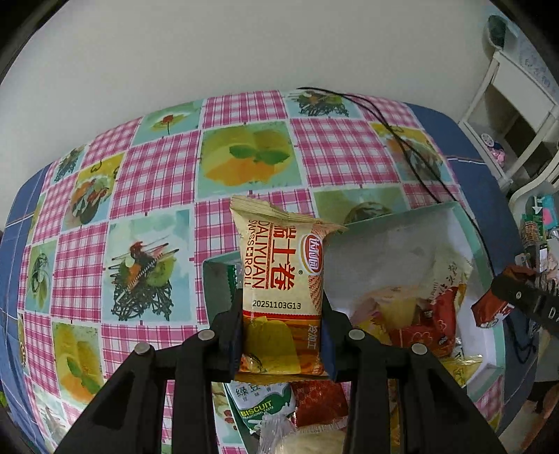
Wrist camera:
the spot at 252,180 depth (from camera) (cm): 22.4
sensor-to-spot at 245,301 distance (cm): 9.2
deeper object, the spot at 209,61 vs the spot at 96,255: spot at 209,61
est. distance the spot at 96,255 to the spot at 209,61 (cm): 32.1
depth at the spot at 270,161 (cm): 23.4
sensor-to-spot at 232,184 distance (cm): 22.2
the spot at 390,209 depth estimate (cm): 21.9
